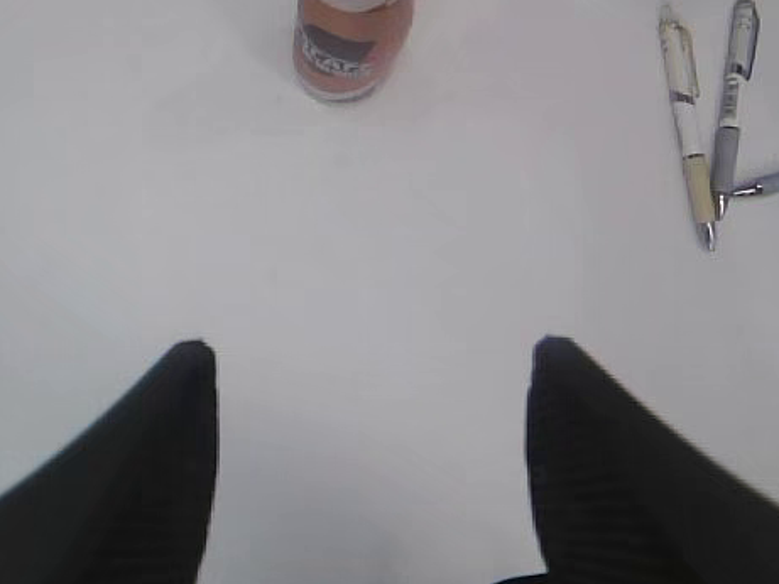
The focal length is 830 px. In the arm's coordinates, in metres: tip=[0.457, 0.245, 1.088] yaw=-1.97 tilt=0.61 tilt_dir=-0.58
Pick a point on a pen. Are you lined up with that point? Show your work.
Pen: pixel (675, 37)
Where the gripper would land, going straight down: (284, 381)
Error right in the image: about 0.227 m
Error up in the image: about 0.204 m
Image right, in the arm's axes = (cos(yaw), sin(yaw)) = (cos(-1.97), sin(-1.97)) = (-0.389, -0.921)
Image up, in the arm's axes = (-sin(yaw), cos(yaw)) = (0.921, -0.389)
Move = error right * image right + error up * image up = 0.227 * (-0.389, -0.921) + 0.204 * (0.921, -0.389) = (0.100, -0.288) m
New position = tip + move = (0.457, 0.245) + (0.100, -0.288) = (0.557, -0.043) m
Length of the move = sqrt(0.100^2 + (-0.288)^2) = 0.305 m
Lined up (within 0.02 m)? 0.305 >= 0.02, so no
